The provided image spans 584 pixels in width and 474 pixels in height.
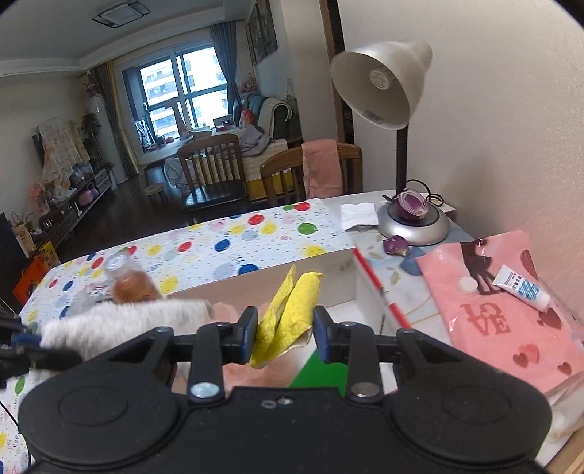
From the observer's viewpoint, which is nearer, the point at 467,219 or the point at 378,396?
the point at 378,396

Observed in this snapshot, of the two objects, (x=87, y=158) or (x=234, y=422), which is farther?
(x=87, y=158)

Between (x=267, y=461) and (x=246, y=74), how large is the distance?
16.412ft

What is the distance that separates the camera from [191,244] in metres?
0.65

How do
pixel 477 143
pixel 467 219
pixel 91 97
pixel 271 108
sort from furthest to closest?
pixel 91 97, pixel 271 108, pixel 467 219, pixel 477 143

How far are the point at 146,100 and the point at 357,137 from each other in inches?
179.87

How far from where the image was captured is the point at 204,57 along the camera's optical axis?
12.239ft

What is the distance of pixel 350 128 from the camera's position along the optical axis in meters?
2.20

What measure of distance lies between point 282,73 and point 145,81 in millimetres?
3312

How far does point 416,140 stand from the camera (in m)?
0.69

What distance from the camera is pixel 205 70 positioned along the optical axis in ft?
12.75

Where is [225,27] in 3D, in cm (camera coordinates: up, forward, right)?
(370.0, 334.5, -103.1)

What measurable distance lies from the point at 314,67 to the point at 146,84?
372.4 centimetres

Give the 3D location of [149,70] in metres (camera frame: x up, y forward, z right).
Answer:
(3.169, 3.616, -2.440)

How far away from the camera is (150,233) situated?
8.012 feet

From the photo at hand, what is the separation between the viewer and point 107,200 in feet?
11.73

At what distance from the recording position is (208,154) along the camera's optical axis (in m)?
1.82
